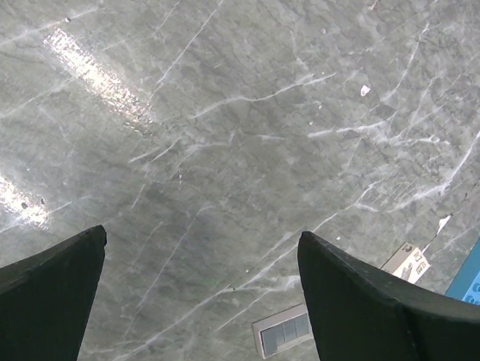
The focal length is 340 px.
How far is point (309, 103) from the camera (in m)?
0.281
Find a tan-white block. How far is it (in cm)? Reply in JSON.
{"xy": [410, 262], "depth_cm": 33.2}
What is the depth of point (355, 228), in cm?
32.1
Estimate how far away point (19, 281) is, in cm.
8.6
